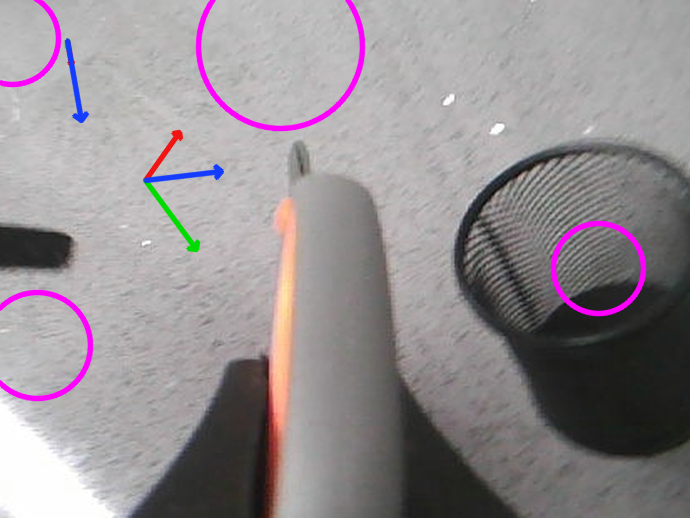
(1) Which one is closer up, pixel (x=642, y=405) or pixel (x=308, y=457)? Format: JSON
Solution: {"result": "pixel (x=308, y=457)"}
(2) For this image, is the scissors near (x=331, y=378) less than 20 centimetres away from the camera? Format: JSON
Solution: {"result": true}
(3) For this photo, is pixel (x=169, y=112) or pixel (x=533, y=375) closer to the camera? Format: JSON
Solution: {"result": "pixel (x=533, y=375)"}
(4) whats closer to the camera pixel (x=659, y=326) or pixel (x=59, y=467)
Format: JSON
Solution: {"result": "pixel (x=659, y=326)"}
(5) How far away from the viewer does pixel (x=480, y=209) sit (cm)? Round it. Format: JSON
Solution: {"result_cm": 32}
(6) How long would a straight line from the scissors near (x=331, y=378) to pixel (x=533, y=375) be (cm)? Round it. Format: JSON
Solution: {"result_cm": 26}
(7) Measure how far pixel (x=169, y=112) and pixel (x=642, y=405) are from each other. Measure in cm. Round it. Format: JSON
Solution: {"result_cm": 45}
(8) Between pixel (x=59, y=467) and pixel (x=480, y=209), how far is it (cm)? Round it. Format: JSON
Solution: {"result_cm": 30}
